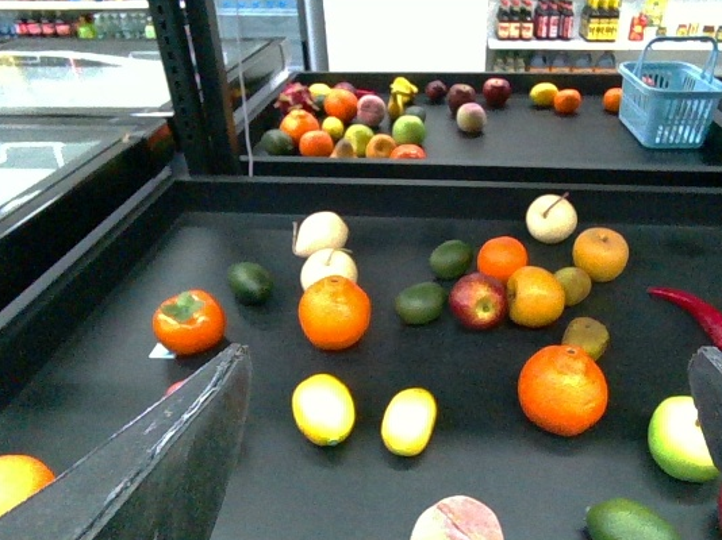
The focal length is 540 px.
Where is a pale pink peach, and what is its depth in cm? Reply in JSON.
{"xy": [456, 531], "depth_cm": 46.8}
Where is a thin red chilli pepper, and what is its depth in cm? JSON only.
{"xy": [702, 315], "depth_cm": 76.0}
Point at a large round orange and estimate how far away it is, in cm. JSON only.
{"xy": [335, 312], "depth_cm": 71.0}
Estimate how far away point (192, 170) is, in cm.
109.8
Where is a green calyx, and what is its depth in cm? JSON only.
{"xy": [187, 317], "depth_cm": 70.9}
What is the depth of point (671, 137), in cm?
133.0
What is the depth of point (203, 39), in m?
0.975
